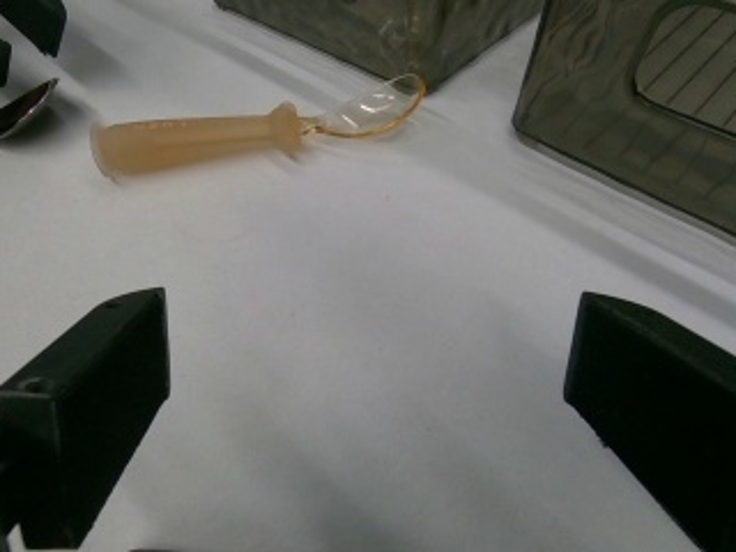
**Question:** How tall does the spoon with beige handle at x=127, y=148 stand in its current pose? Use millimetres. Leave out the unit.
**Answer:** 16

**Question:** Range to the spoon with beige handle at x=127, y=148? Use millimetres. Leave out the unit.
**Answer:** 190

